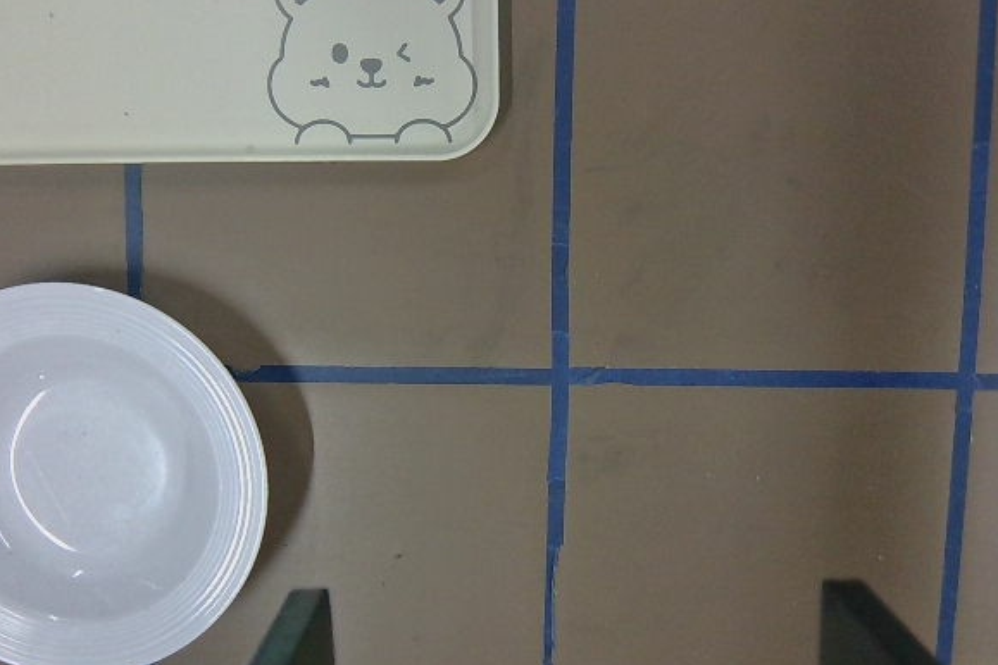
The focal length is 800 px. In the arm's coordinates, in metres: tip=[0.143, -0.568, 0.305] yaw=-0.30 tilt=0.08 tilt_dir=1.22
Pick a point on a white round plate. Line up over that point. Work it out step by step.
White round plate: pixel (112, 472)
Spot straight below the gripper: (532, 394)
Gap right in the picture ≈ -0.246 m
Gap up in the picture ≈ -0.041 m
Picture right, in the arm's axes = (cos(yaw), sin(yaw)) = (cos(-0.30), sin(-0.30)) = (0.955, -0.296)
Picture up, in the arm's axes = (-sin(yaw), cos(yaw)) = (0.296, 0.955)
Move = gap right × picture right + gap up × picture up = -0.246 × (0.955, -0.296) + (-0.041) × (0.296, 0.955) = (-0.247, 0.034) m
New position = tip + move = (0.143, -0.568) + (-0.247, 0.034) = (-0.104, -0.534) m
Distance to move = √((-0.247)² + 0.034²) = 0.249 m
Lined up before moving (within 0.02 m)? 0.249 ≥ 0.02, so no
